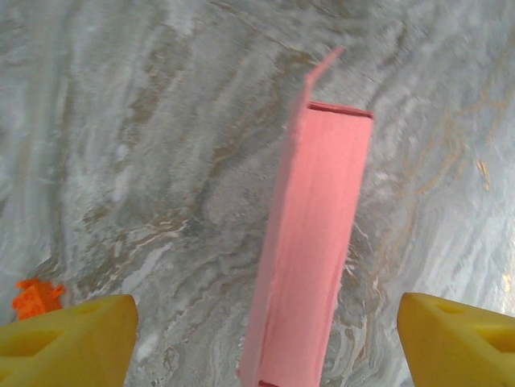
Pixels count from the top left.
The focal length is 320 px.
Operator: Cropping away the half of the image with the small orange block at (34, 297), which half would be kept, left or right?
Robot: Right.
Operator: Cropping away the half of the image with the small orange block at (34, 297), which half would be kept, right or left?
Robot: Right.
